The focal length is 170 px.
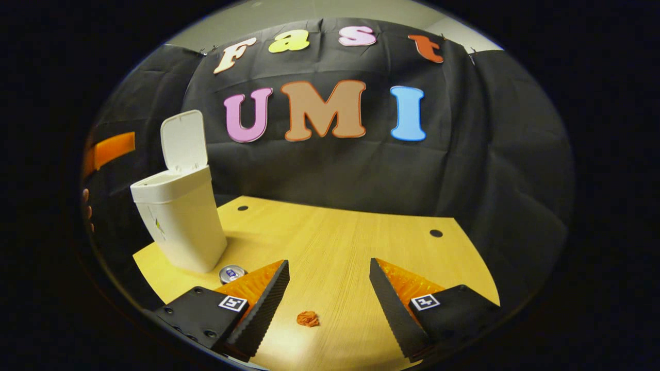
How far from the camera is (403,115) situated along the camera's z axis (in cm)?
53.5

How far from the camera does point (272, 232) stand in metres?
0.515

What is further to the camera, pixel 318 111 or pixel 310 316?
pixel 318 111

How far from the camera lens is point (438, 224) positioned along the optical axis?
55.3 centimetres

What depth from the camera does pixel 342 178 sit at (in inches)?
27.33

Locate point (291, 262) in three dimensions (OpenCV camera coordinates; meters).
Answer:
(-0.081, 0.168, 0.385)

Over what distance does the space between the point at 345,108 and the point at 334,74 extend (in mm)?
199

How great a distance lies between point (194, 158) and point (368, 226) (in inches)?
23.88

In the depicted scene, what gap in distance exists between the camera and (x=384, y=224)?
1.868 feet

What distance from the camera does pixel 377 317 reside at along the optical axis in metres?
0.227

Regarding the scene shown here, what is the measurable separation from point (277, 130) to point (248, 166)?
0.826ft

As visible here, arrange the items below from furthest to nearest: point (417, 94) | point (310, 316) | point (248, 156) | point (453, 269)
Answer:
point (248, 156)
point (417, 94)
point (453, 269)
point (310, 316)

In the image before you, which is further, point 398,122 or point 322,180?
point 322,180

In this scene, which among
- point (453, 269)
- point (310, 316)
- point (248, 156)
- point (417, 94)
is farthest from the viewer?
point (248, 156)

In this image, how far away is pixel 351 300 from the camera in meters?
0.275

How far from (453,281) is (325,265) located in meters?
0.331

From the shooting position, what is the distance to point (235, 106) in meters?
0.647

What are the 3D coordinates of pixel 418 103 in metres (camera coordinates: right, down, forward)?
(0.377, -0.448, 0.496)

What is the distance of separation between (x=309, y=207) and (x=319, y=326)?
0.541m

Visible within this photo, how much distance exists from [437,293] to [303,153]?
70.1cm

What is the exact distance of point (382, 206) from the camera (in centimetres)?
70.2

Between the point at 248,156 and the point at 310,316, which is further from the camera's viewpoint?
the point at 248,156

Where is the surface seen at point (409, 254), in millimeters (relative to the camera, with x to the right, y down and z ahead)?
(232, 164, 402)
